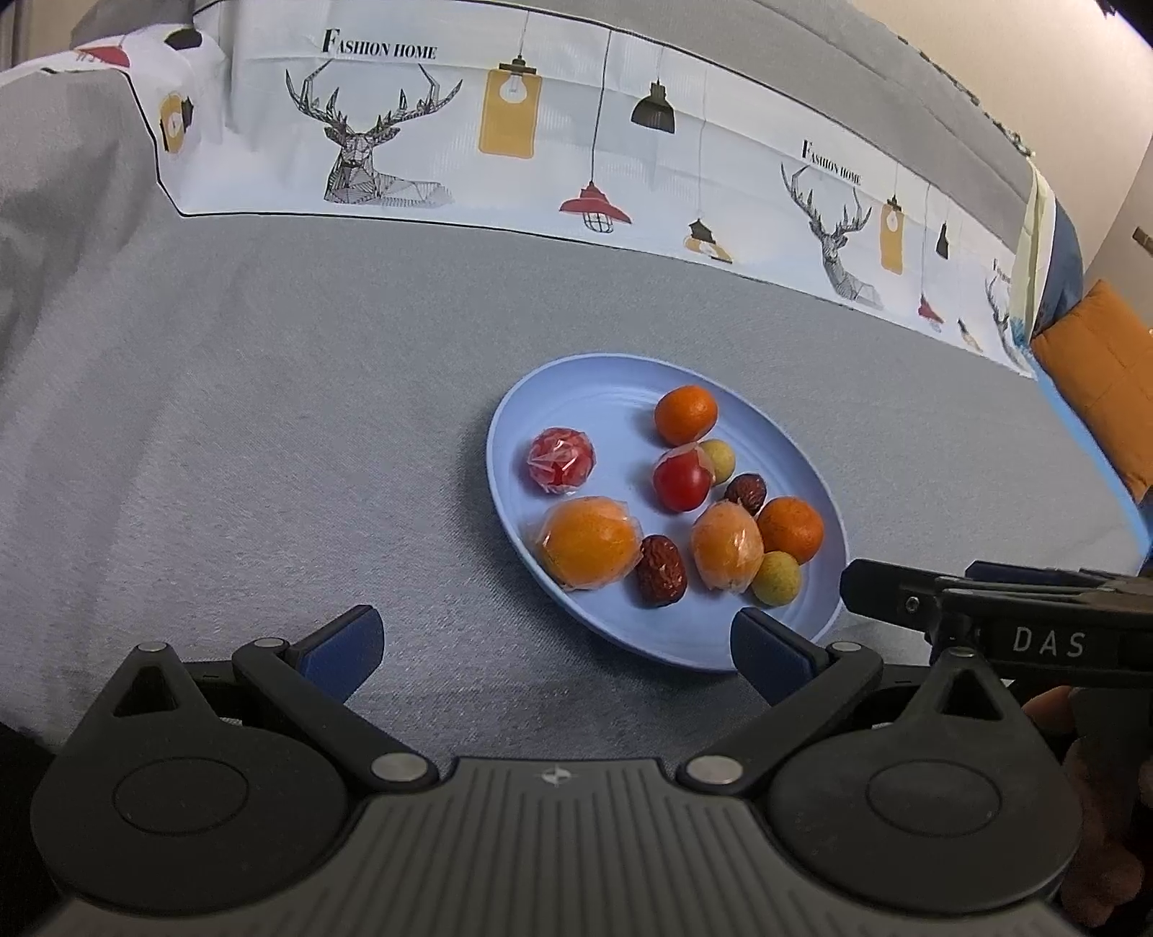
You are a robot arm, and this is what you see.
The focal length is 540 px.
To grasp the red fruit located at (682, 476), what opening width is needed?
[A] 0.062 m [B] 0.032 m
[B]
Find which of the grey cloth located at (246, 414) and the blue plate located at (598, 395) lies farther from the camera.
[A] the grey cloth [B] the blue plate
[B]
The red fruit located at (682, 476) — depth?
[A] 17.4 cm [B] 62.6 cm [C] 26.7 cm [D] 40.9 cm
[C]
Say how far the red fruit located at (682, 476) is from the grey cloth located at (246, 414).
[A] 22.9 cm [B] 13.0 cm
[A]
